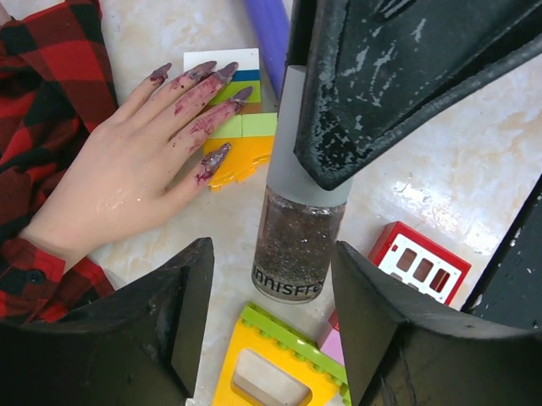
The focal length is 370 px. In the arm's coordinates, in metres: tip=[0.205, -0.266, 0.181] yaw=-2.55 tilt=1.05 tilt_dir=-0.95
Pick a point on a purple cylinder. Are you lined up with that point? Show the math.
Purple cylinder: pixel (267, 16)
Going straight down, the gripper lands at: (269, 250)
Offset right in the picture ≈ -0.008 m
Offset up in the picture ≈ 0.204 m
Picture right, in the arm's axes = (cos(yaw), sin(yaw)) = (cos(-2.55), sin(-2.55)) = (-0.830, -0.558)
Picture up, in the arm's axes = (-sin(yaw), cos(yaw)) = (0.558, -0.830)
Move = offset right * picture right + offset up * picture up = -0.008 * (-0.830, -0.558) + 0.204 * (0.558, -0.830) = (0.120, -0.165) m
New position = tip + move = (0.205, -0.266) + (0.120, -0.165) = (0.325, -0.431) m
Distance to move = sqrt(0.120^2 + (-0.165)^2) = 0.204 m
Lined up (within 0.02 m)? 0.204 >= 0.02, so no
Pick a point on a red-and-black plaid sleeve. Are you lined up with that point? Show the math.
Red-and-black plaid sleeve: pixel (13, 99)
Going straight down, the gripper lands at: (269, 250)
Offset right in the picture ≈ -0.212 m
Offset up in the picture ≈ 0.127 m
Picture right, in the arm's axes = (cos(yaw), sin(yaw)) = (cos(-2.55), sin(-2.55)) = (-0.830, -0.558)
Picture up, in the arm's axes = (-sin(yaw), cos(yaw)) = (0.558, -0.830)
Move = offset right * picture right + offset up * picture up = -0.212 * (-0.830, -0.558) + 0.127 * (0.558, -0.830) = (0.247, 0.013) m
New position = tip + move = (0.205, -0.266) + (0.247, 0.013) = (0.452, -0.253) m
Distance to move = sqrt(0.247^2 + 0.013^2) = 0.247 m
Lined up (within 0.02 m)? 0.247 >= 0.02, so no
